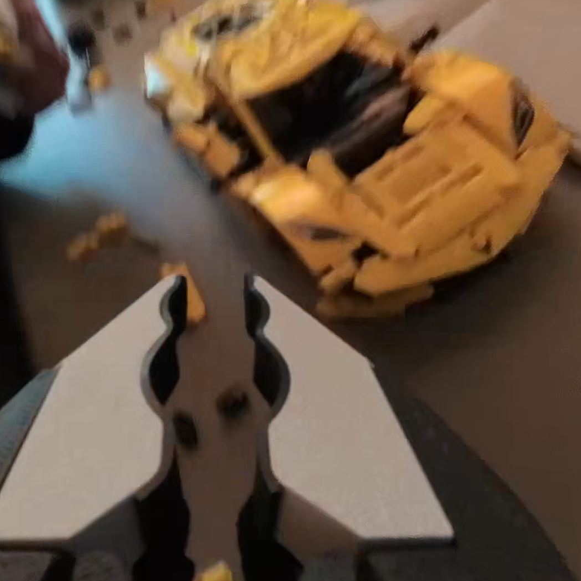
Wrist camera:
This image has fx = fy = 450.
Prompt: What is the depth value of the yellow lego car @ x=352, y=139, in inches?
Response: 8.8 in

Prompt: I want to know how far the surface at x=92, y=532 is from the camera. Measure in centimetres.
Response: 5.8 cm

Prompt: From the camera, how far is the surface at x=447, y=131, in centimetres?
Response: 21.2 cm

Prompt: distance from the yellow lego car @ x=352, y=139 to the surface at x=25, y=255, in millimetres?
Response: 236 mm

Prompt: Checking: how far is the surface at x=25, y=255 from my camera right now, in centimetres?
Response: 30.0 cm

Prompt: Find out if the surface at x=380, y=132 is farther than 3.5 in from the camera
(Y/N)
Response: Y

